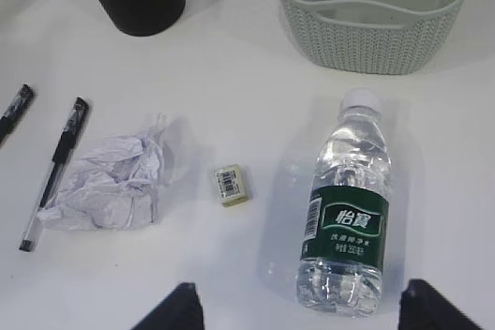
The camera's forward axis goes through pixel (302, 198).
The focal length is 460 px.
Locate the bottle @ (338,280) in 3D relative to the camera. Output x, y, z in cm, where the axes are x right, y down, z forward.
(2.4, 5.5, 30.4)
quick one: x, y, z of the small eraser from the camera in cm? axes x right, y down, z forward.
(-6.1, -1.7, 38.8)
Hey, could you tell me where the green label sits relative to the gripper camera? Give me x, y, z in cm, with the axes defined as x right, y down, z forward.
(3.1, 1.5, 31.5)
